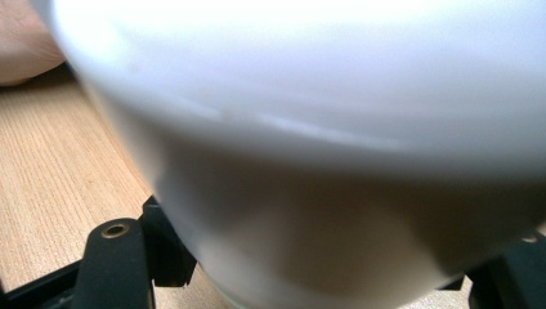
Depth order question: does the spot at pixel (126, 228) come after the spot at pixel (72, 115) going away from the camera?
No.
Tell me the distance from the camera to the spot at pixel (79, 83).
202 millimeters.
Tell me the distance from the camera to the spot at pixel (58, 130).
172 millimeters.
